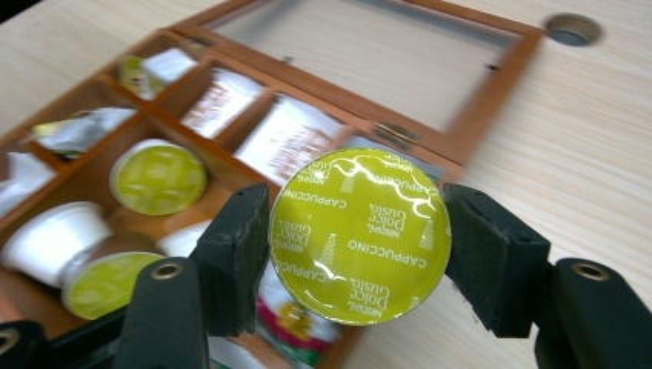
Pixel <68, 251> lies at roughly 18.6 centimetres from the camera.
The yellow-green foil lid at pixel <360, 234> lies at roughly 8.2 centimetres from the camera.
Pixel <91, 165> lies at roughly 20.7 centimetres from the camera.
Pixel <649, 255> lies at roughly 19.5 centimetres from the camera.
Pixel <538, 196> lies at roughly 22.0 centimetres from the camera.
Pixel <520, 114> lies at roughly 25.7 centimetres from the camera.
